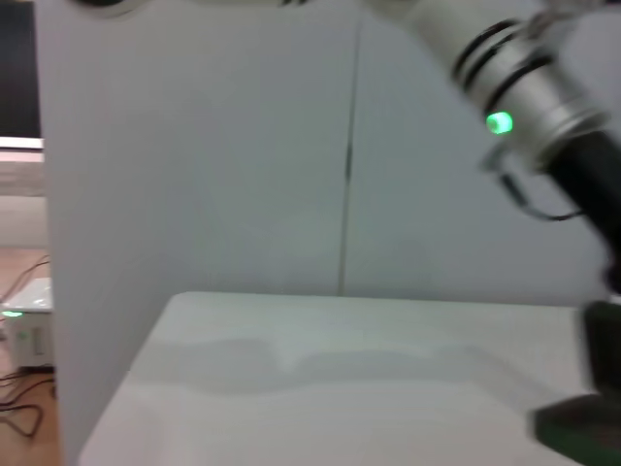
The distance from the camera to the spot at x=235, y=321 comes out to 67.8 cm.
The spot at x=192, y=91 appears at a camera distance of 73.1 cm.
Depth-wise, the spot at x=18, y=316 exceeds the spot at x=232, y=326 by 133.9 cm.
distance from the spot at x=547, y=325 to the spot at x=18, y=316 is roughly 181.3 cm
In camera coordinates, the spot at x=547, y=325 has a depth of 74.9 cm.
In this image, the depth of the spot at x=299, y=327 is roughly 67.9 cm.
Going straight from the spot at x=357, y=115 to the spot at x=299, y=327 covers 27.8 cm.
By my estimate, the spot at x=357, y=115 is 74.7 cm from the camera.
